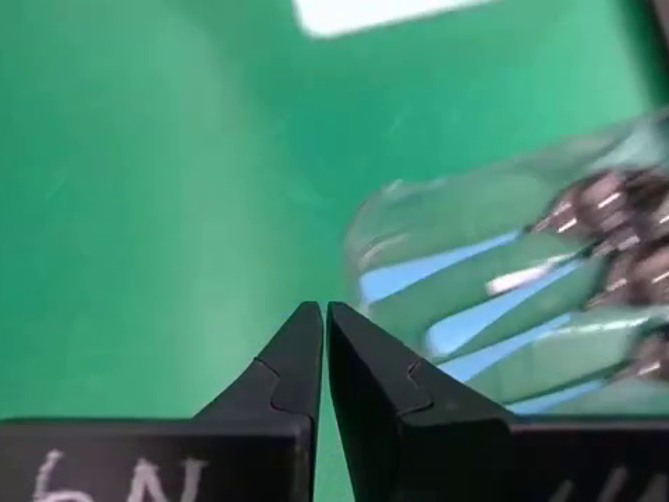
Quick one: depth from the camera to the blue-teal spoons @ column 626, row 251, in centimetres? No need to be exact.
32 centimetres

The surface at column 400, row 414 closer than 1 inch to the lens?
no

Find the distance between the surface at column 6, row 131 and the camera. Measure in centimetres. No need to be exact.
32 centimetres

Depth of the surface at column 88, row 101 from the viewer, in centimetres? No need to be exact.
33 centimetres

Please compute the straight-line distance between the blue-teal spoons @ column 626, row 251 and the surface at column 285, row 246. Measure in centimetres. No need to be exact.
23 centimetres

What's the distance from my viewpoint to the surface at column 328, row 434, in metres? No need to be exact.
0.30 metres

